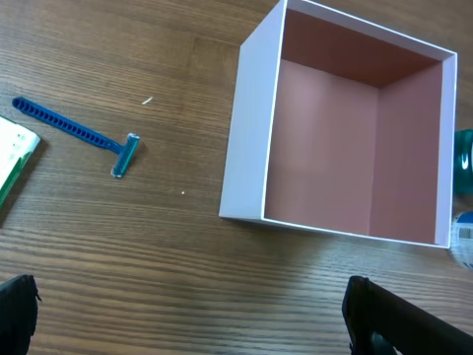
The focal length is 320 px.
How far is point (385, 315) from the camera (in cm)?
7.4
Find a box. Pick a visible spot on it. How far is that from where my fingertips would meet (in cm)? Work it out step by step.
Where the fingertips would meet: pixel (187, 291), depth ~ 9.5 cm
Box: pixel (341, 153), depth ~ 37.1 cm
Forward = object depth - fingertip depth = 37.1 - 9.5 = 27.6 cm
Right of the fingertips ~ 17.6 cm
Down from the fingertips ~ -6.3 cm
Total distance = sqrt(forward**2 + right**2 + down**2) = sqrt(27.6**2 + 17.6**2 + (-6.3)**2) = 33.3 cm
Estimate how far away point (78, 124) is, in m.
0.292
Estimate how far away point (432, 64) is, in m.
0.325
